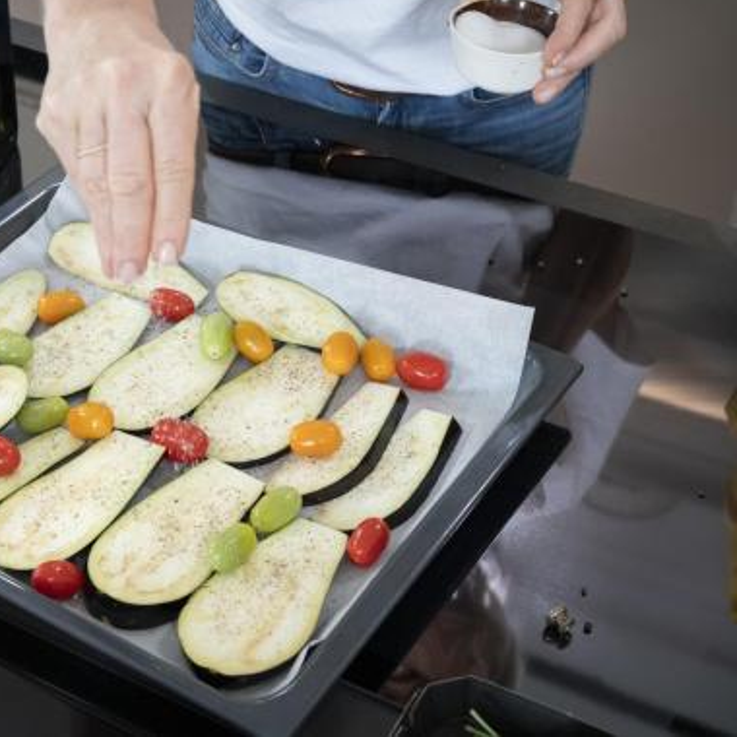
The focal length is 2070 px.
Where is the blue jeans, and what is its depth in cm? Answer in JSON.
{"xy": [402, 113], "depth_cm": 159.5}
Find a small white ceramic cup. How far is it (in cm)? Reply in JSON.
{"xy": [497, 61], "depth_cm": 135.6}
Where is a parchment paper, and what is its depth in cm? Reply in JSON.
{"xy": [355, 291], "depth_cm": 142.2}
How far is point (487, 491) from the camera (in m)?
1.299
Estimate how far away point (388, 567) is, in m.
1.215
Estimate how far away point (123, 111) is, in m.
1.220
